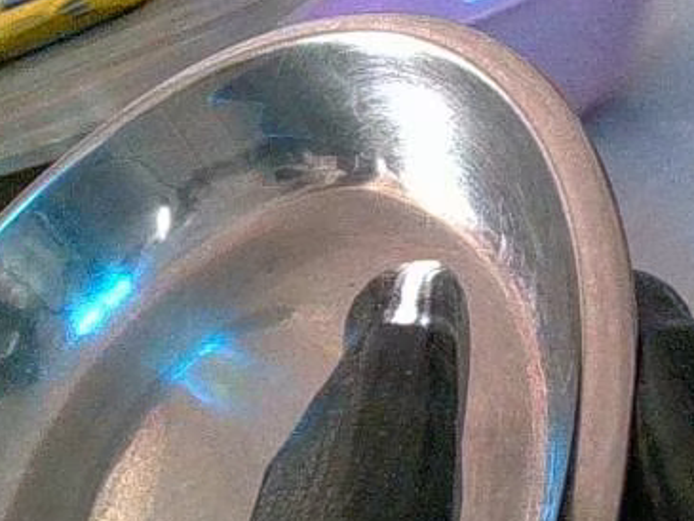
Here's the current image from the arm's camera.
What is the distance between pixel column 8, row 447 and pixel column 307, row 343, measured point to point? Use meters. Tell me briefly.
They're about 0.081 m apart.
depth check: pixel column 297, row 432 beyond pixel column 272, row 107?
Nope
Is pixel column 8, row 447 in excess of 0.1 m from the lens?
Yep
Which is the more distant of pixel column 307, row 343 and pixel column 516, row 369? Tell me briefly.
Pixel column 307, row 343 is further away.
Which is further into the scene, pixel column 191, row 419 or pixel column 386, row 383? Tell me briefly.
Pixel column 191, row 419 sits farther back.
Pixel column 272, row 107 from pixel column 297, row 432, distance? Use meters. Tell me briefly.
I'd say 0.112 m.
